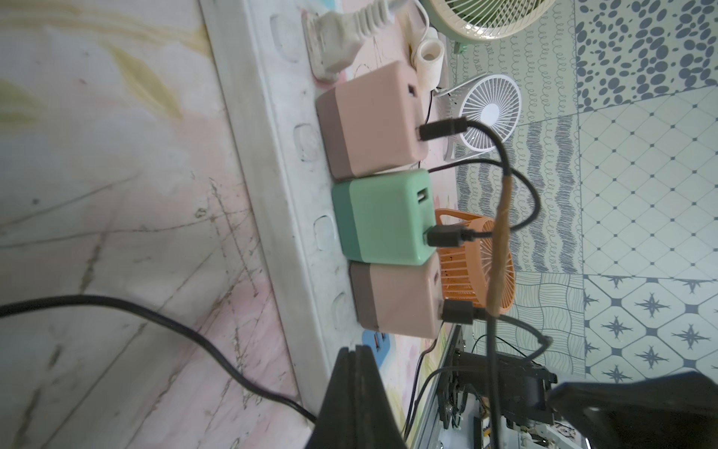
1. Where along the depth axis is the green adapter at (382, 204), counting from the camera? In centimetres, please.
Depth: 11.9 centimetres.
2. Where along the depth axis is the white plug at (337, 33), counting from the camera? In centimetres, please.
Depth: 12.0 centimetres.
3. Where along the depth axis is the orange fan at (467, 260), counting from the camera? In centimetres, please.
Depth: 33.9 centimetres.
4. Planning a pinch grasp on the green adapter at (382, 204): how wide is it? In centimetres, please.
It measures about 5.0 centimetres.
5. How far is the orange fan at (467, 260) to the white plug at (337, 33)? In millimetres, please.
Roughly 304 millimetres in a straight line.
